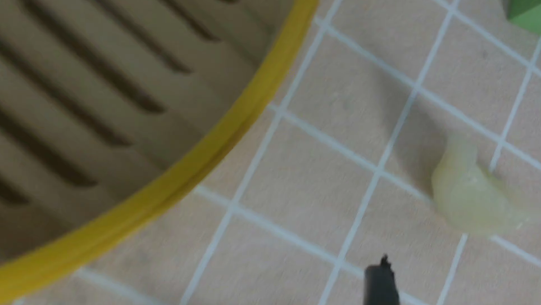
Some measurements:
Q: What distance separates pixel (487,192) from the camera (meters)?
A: 0.219 meters
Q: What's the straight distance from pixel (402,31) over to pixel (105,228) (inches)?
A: 5.8 inches
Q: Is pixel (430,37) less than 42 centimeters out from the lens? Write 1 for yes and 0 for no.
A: 1
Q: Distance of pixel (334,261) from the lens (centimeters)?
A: 19.6 centimeters
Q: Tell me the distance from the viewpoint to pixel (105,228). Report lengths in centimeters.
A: 15.8 centimeters
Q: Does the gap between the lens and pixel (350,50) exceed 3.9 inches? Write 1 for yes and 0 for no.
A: 1
